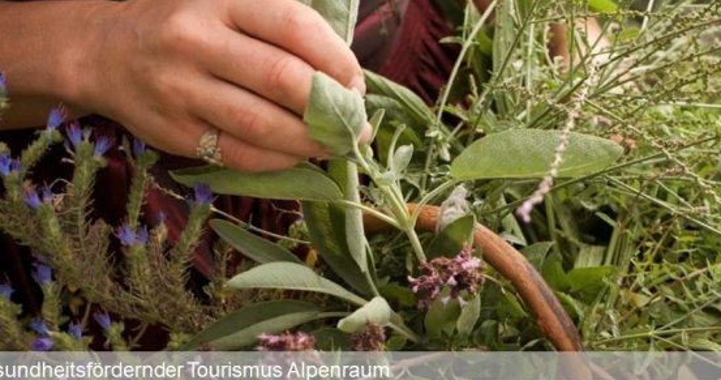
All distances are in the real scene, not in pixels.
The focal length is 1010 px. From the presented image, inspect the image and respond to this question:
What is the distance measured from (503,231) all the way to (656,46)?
0.58ft

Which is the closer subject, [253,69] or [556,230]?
[253,69]

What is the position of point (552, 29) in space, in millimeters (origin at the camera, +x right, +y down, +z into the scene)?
(202, -169, 1056)

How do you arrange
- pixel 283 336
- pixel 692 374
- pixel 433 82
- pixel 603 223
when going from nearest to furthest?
pixel 283 336
pixel 692 374
pixel 603 223
pixel 433 82

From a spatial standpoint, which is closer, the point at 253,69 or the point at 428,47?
the point at 253,69

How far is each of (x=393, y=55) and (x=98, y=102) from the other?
1.47 ft

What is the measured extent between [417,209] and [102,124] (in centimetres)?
32

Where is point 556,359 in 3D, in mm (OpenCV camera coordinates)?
(122, 106, 627)

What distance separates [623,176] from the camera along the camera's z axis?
74 centimetres

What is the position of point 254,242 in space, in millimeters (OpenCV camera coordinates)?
(-66, 32, 625)

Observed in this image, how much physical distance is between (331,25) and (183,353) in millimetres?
212

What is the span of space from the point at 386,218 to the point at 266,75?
0.40 feet

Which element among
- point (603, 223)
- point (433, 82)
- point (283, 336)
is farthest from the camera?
point (433, 82)

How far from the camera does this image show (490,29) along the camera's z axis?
1008mm

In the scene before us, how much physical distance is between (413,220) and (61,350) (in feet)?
0.72

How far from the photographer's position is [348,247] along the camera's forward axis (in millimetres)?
630

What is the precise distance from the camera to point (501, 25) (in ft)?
2.83

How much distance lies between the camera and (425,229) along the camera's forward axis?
652mm

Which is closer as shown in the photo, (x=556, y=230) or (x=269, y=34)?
(x=269, y=34)

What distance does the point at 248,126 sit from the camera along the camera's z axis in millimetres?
568

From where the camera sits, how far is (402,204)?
61 cm

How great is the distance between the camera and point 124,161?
2.73 ft

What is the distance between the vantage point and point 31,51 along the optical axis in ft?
2.30
